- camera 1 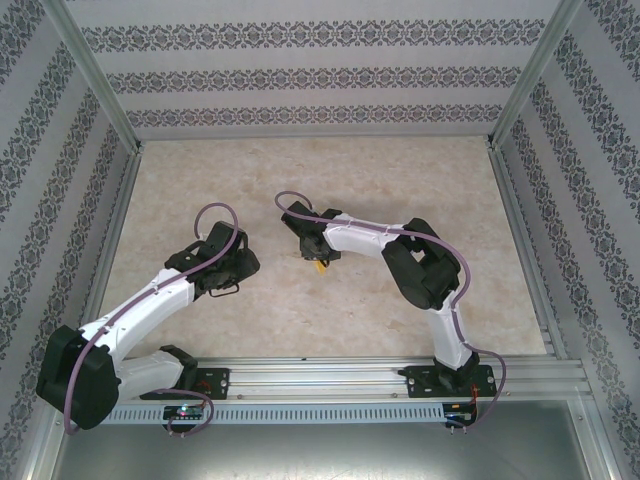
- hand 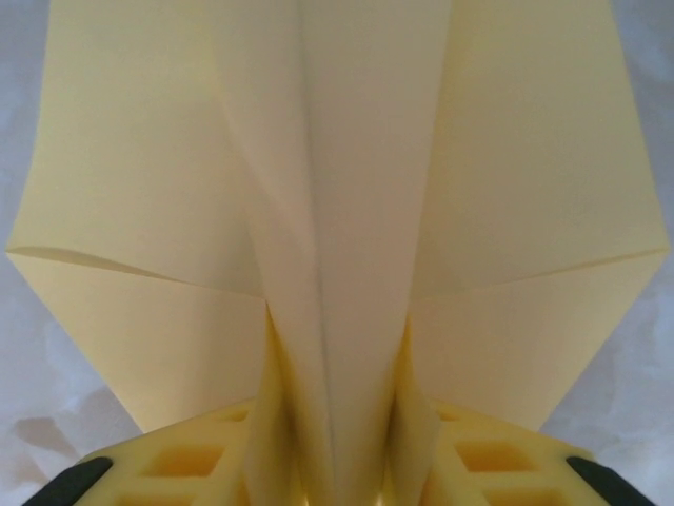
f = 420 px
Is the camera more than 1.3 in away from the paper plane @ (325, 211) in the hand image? yes
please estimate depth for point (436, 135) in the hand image 3.4 in
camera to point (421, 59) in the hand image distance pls 3.3 in
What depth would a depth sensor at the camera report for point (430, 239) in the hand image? 3.4 in
